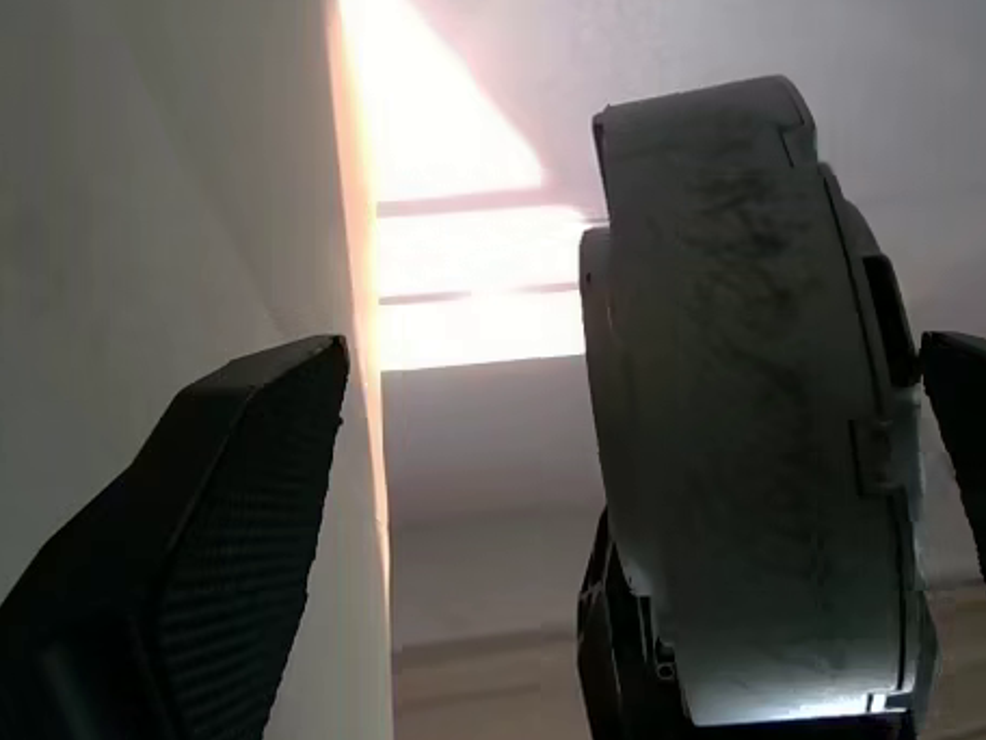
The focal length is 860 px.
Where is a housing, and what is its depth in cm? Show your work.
Position in the image: (744, 431)
Edge pixels: (598, 434), (918, 445)
Span in pixels = sqrt((918 - 598)**2 + (445 - 434)**2) = 320 px
Actual span ~ 3.6 cm
Distance = focal length * actual span / span in pixels = 860 * 3.6 / 320 = 9.7 cm
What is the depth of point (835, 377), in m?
0.09
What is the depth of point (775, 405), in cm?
9.4
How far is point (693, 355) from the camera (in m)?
0.10
